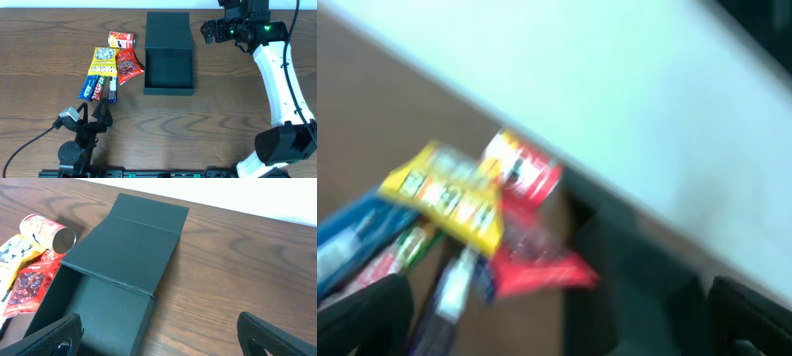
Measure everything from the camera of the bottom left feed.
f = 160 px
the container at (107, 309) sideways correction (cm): left: 11
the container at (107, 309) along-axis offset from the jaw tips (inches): 8
